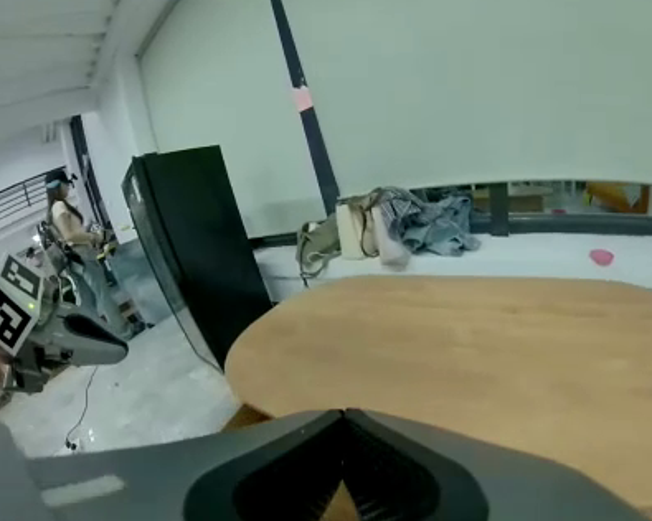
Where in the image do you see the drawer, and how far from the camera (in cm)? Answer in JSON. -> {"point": null, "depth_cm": null}
Which is farther out, point (x=395, y=262) or point (x=337, y=327)? Answer in JSON. -> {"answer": "point (x=395, y=262)"}
Any tabletop in view? Answer in JSON. -> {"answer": true}
